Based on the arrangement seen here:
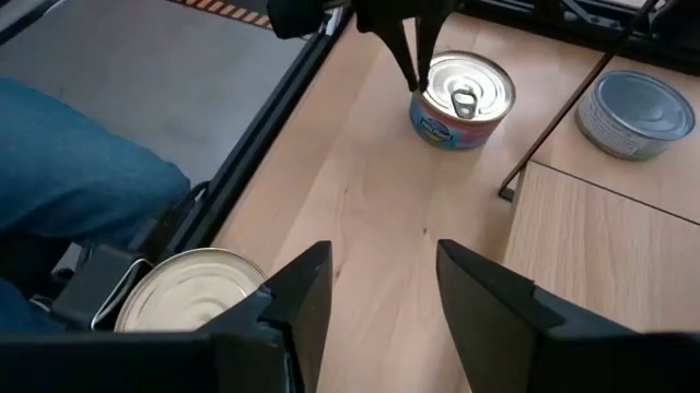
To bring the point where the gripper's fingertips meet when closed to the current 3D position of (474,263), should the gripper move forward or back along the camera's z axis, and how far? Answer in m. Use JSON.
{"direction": "back", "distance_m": 0.023}

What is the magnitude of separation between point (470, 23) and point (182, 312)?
1.395 feet

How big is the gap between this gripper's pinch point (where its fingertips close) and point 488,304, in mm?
40

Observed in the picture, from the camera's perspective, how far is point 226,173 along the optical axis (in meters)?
0.29

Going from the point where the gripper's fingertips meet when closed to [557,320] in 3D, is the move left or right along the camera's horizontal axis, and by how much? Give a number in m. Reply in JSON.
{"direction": "right", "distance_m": 0.025}

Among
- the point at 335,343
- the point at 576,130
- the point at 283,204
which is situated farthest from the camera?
the point at 576,130

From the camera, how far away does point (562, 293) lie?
21.6 cm

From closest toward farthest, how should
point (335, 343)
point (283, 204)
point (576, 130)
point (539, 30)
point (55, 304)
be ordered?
point (55, 304), point (335, 343), point (283, 204), point (576, 130), point (539, 30)

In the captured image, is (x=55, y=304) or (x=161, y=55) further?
(x=161, y=55)

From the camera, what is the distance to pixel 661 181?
1.031 feet

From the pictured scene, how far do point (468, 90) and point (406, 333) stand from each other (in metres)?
0.20

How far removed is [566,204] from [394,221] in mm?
121

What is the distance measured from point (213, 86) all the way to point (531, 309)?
5.008 ft

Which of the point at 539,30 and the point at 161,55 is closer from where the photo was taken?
the point at 539,30

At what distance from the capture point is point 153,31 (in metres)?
1.57

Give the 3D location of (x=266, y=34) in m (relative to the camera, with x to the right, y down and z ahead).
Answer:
(-0.359, -0.726, 1.594)

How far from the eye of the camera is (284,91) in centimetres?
33.4

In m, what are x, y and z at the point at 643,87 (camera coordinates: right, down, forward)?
(0.273, -0.099, 0.324)

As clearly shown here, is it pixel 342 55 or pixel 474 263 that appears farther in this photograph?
pixel 342 55

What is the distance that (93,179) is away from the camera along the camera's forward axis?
431 mm

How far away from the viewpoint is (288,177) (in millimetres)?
297

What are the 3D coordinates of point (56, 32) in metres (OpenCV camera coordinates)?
(-1.266, -0.716, 1.543)

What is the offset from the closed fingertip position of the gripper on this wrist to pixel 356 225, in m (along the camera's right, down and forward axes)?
(-0.003, 0.004, 0.168)

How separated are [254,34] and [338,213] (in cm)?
155.5

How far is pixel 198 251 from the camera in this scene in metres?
0.21

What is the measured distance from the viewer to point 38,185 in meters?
0.41

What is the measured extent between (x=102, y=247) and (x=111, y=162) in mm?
302
